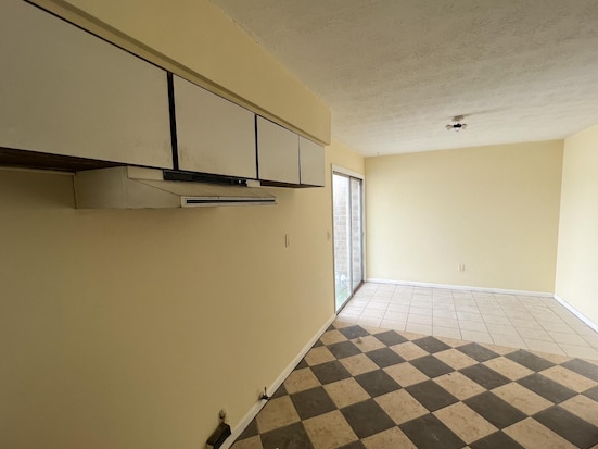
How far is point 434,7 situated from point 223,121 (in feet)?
3.74

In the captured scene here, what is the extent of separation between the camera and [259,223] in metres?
2.26

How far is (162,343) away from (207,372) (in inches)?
17.4

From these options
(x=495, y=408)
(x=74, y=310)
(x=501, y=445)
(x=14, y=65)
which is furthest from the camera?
(x=495, y=408)

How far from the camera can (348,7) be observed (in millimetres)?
1358

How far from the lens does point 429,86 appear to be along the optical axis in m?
2.26

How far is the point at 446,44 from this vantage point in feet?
5.48

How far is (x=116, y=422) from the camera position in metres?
1.22

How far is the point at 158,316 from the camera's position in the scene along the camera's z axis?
4.69 feet

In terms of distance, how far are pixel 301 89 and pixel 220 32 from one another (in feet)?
2.92

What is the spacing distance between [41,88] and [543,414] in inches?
130

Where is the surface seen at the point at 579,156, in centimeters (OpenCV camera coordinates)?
(384, -93, 382)

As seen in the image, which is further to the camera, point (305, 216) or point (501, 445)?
point (305, 216)

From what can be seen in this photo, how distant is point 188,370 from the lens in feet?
5.22

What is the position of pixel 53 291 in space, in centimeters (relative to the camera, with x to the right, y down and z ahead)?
(-88, 24, 103)

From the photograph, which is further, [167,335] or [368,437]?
[368,437]

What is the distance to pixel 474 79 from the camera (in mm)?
2147

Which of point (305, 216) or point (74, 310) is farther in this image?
point (305, 216)

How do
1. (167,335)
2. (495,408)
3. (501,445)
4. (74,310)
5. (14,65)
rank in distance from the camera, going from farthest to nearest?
1. (495,408)
2. (501,445)
3. (167,335)
4. (74,310)
5. (14,65)

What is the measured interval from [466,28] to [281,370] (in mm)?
2808

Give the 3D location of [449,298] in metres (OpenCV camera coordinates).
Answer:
(2.53, 1.24, 4.61)

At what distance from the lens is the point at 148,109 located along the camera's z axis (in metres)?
1.03

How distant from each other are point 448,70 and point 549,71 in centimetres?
73
